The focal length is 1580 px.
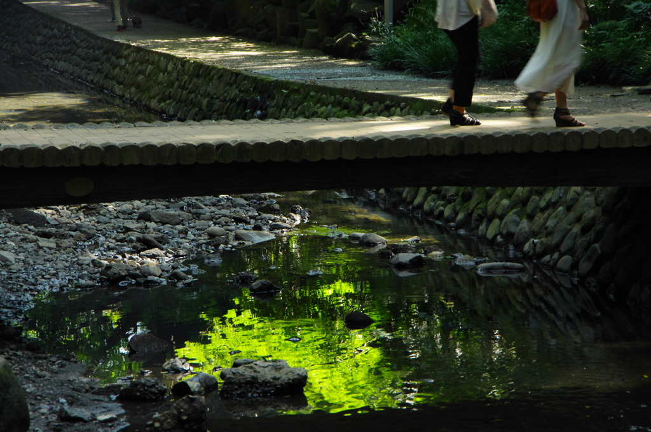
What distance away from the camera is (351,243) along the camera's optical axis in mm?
16406

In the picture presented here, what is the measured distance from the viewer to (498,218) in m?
16.2

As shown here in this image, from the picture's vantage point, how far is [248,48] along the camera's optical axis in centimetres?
3950

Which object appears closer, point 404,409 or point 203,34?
point 404,409

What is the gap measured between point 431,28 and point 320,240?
40.8ft

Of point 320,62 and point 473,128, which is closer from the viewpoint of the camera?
point 473,128

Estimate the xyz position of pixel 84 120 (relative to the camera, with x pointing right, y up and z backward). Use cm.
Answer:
(-481, 191, -3162)

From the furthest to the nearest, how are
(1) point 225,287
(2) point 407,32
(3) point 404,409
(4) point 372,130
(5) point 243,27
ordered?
(5) point 243,27 > (2) point 407,32 > (1) point 225,287 > (4) point 372,130 > (3) point 404,409

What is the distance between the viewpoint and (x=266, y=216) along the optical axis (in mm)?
18594

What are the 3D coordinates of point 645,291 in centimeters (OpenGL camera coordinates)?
(247, -58, -1221)

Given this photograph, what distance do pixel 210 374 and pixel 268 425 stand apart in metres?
1.30

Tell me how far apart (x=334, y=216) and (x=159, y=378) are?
9.15 metres

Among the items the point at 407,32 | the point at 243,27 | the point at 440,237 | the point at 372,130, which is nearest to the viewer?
the point at 372,130

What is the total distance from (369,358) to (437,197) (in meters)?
8.13

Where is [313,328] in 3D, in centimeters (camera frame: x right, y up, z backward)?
(-9, -84, -1176)

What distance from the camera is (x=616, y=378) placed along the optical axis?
32.2ft

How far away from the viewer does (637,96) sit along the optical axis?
18.5m

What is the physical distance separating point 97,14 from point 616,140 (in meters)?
47.0

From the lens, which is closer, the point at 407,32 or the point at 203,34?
the point at 407,32

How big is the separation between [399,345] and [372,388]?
1.39 metres

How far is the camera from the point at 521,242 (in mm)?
15266

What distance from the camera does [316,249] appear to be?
1603 centimetres

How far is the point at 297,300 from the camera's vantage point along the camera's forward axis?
13008 mm
